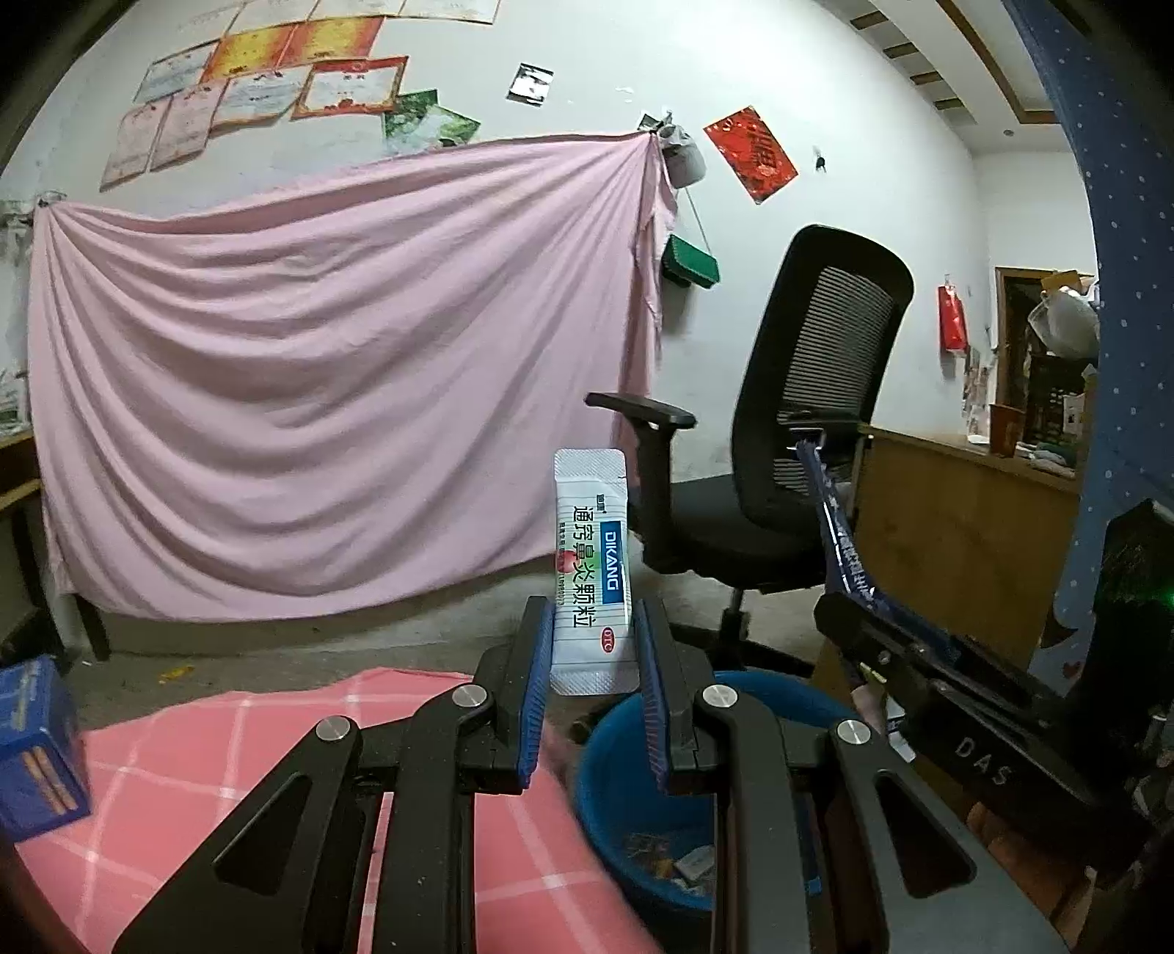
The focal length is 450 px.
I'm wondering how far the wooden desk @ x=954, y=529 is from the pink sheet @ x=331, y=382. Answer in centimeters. 113.2 centimeters
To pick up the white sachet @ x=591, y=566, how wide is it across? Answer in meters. 0.019 meters
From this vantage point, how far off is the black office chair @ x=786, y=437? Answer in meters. 0.591 meters
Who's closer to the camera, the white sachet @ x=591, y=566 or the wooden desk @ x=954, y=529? The white sachet
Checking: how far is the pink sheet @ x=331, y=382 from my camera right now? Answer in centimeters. 82.5 centimeters
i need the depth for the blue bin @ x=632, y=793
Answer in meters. 0.380 meters
